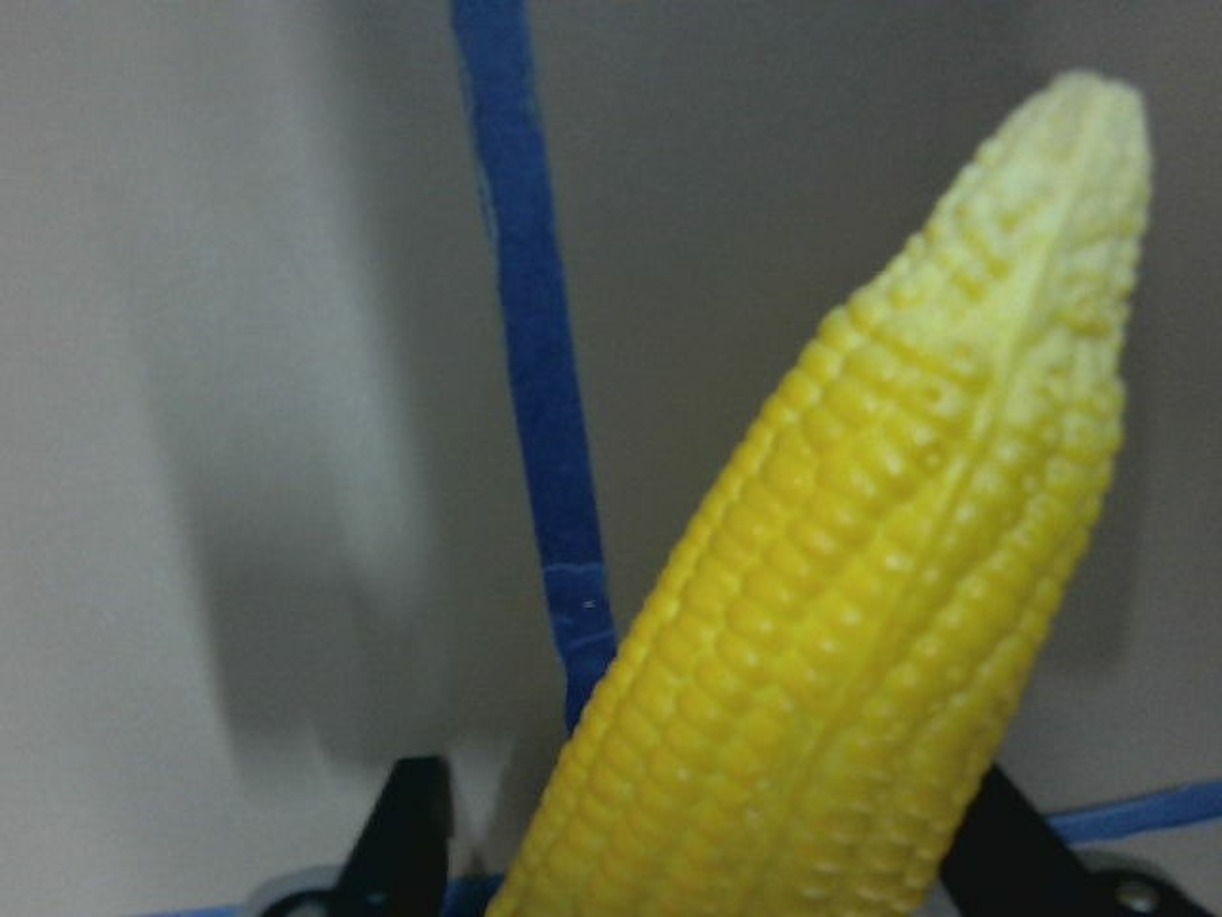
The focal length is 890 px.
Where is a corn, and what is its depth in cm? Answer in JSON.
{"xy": [858, 574], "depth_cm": 10.2}
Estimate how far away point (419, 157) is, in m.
0.13
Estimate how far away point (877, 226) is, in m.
0.14
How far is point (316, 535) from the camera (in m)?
0.15
